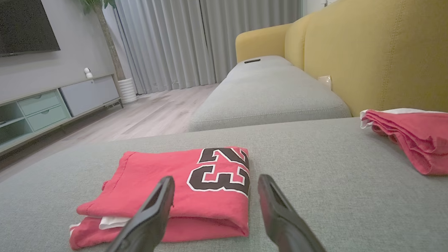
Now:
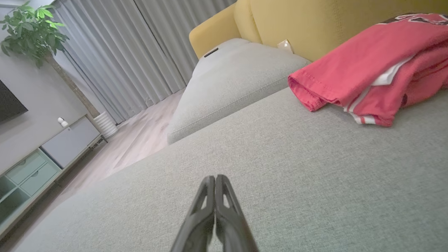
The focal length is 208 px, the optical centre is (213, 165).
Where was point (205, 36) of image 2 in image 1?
[251, 44]
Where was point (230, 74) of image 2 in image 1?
[267, 88]
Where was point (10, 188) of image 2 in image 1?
[17, 116]
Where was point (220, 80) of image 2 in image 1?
[256, 90]
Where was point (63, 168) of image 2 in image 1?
[73, 116]
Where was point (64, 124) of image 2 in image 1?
[89, 75]
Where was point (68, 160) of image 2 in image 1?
[80, 111]
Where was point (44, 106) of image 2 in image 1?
[76, 52]
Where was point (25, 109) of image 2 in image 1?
[58, 48]
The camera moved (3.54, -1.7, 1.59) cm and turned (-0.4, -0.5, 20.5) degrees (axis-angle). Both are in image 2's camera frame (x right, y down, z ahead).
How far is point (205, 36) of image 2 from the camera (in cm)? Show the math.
Same point in image 1: (251, 44)
Lens distortion: small
Without the rotation = (251, 44) rotated by (0.4, 0.5, -20.5) degrees = (208, 36)
Parallax in x = 208 - 205 = 3 px, too small to triangulate
Depth: about 258.9 cm
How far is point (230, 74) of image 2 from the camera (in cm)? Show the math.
Same point in image 1: (267, 88)
Lens distortion: small
Without the rotation = (267, 88) rotated by (0.4, 0.5, -20.5) degrees = (238, 72)
Parallax in x = 238 - 230 = 8 px, too small to triangulate
Depth: about 83.0 cm
